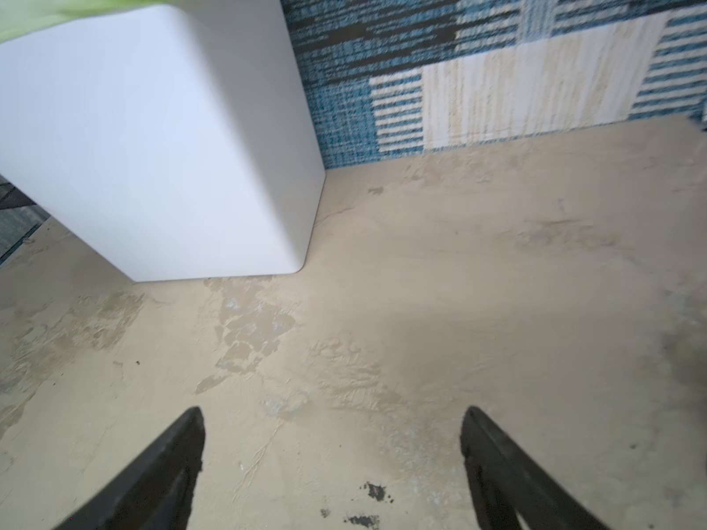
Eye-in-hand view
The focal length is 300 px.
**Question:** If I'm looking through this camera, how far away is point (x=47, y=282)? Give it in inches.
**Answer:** 18.3

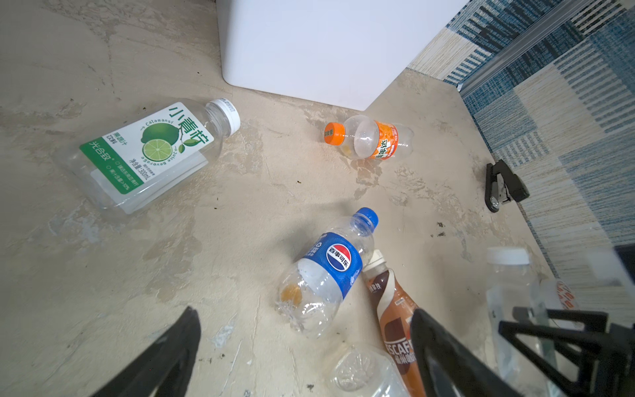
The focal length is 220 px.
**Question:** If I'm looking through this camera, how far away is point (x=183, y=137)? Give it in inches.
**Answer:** 8.6

